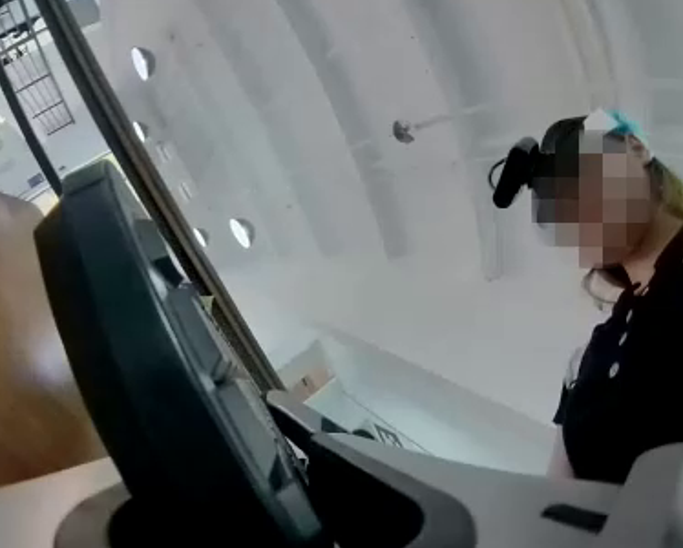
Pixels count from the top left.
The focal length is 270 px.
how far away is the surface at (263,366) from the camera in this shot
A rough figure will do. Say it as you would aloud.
Eight hundred thirty-three millimetres.
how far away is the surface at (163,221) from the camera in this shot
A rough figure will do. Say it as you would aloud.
Five hundred ninety-four millimetres.
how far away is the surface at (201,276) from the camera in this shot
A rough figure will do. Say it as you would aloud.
Six hundred seventy-three millimetres.
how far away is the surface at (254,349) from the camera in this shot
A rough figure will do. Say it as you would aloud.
Eight hundred six millimetres.
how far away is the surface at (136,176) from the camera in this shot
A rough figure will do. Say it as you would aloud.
Five hundred thirty-four millimetres.
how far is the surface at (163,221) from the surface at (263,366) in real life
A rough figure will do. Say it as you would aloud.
Five hundred thirty-nine millimetres.
